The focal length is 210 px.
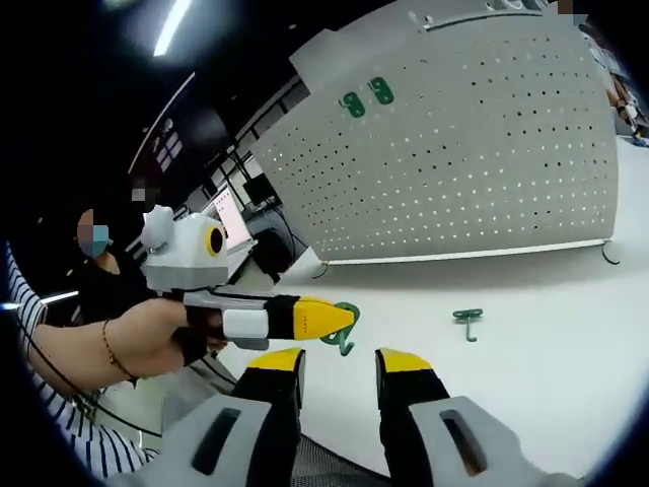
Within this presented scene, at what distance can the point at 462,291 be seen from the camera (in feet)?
0.969

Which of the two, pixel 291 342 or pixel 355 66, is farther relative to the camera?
pixel 291 342

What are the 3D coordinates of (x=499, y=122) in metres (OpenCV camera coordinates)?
(0.215, -0.168, 0.185)

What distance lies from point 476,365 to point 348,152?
0.376m

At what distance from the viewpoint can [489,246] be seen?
0.308 metres

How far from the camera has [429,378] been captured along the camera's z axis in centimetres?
6.7

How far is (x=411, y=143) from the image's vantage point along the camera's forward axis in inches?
11.00

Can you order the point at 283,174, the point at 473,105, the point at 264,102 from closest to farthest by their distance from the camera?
1. the point at 473,105
2. the point at 283,174
3. the point at 264,102

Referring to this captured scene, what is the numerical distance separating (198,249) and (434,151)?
1.035 ft

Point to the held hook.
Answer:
(352, 327)

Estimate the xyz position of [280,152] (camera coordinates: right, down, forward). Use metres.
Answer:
(-0.123, -0.207, 0.418)

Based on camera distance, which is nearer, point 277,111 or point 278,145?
point 278,145

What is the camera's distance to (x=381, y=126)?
0.284 m

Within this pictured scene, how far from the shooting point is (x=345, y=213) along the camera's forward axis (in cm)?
44.3

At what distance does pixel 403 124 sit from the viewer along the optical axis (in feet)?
0.870

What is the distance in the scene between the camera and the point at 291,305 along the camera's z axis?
143mm

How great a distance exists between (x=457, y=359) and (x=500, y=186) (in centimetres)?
25.1

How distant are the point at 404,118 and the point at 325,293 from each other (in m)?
0.390

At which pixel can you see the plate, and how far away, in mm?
(466,152), 242 mm
